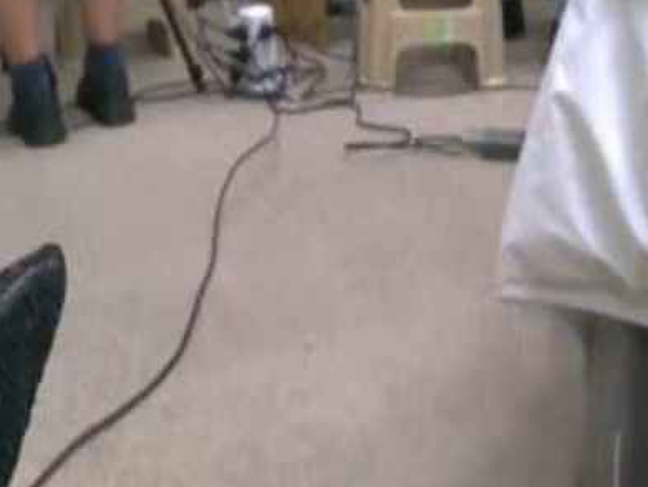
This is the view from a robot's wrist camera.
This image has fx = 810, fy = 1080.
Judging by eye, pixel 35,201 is 4.6 feet from the camera.
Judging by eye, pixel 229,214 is 4.4 feet from the camera.
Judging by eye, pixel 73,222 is 4.4 feet from the camera.
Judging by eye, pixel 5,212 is 4.5 feet from the camera.
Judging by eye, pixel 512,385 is 3.0 feet from the camera.
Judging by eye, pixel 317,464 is 2.7 feet from the camera.
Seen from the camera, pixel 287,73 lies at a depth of 6.5 feet.
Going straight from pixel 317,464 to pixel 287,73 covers 4.1 feet.
